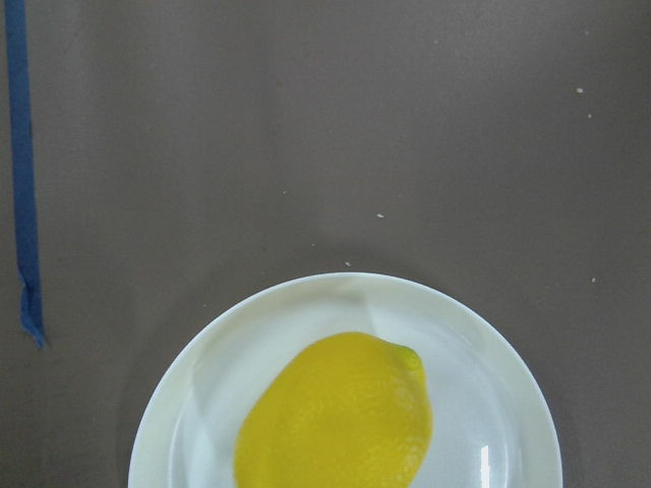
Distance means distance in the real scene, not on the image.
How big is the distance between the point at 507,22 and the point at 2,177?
0.252 m

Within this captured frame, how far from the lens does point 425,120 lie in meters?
0.230

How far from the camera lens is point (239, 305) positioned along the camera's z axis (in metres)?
0.204

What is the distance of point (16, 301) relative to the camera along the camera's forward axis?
0.218 m

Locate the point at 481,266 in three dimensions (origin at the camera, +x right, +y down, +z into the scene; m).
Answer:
(0.076, 0.010, 0.230)

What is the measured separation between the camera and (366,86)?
22.8 cm

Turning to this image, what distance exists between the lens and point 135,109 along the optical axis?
0.223 meters

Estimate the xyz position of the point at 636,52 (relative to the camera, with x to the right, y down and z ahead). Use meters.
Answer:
(0.156, -0.098, 0.236)

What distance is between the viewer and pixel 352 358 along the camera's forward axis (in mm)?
178

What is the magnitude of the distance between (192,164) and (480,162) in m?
0.138

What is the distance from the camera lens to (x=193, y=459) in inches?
8.54

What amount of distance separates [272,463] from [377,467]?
3.7 cm

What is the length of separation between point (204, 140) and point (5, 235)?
0.334 ft

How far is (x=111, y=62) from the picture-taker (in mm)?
222

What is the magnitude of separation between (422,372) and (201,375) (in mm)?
97

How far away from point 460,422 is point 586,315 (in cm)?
8.2

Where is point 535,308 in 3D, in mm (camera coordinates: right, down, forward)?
(102, 30, 231)

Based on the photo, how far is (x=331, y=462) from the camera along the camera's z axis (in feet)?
0.531
